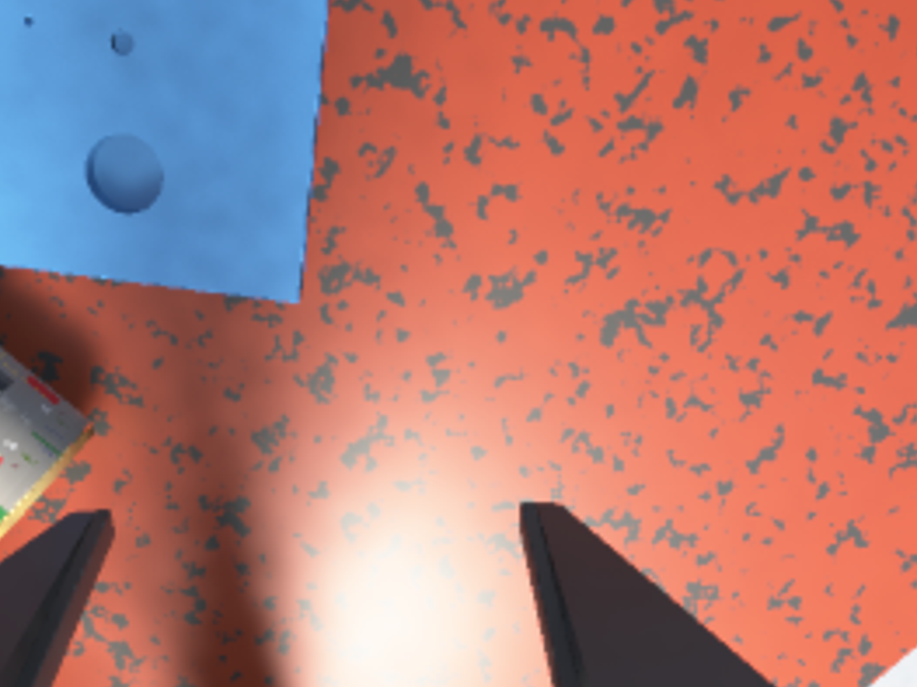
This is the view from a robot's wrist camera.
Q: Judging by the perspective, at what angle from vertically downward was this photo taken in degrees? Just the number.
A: 16
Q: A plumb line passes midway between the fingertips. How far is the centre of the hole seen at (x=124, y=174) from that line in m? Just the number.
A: 0.118
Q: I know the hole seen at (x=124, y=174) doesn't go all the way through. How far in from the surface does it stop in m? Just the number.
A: 0.013
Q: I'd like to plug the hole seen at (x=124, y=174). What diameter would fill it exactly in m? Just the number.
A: 0.036
